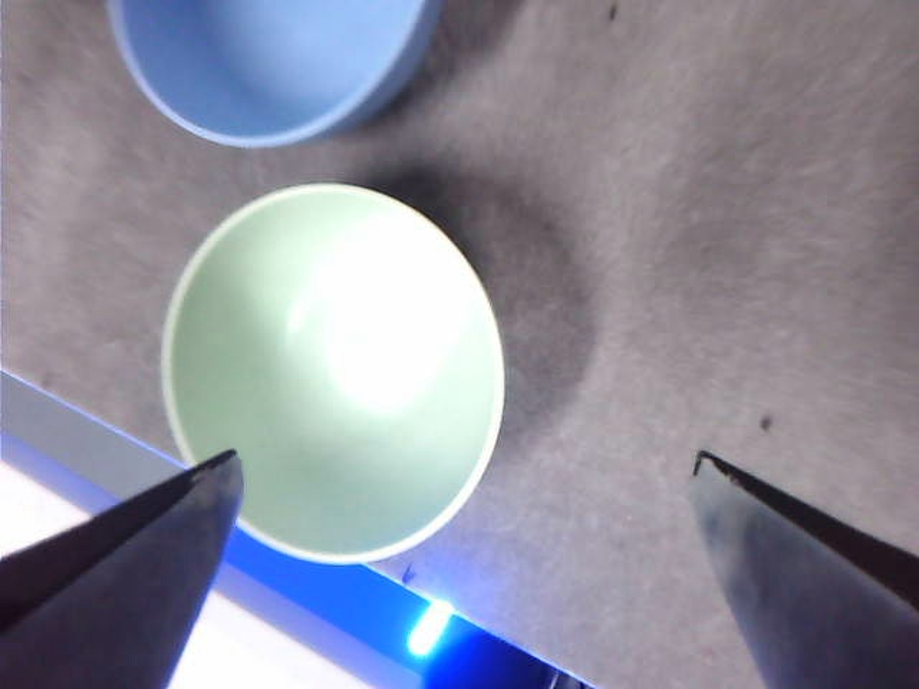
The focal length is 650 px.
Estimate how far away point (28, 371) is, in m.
0.352
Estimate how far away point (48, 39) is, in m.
0.329
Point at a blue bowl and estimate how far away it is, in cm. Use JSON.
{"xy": [266, 65], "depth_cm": 28.7}
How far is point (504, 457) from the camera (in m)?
0.275
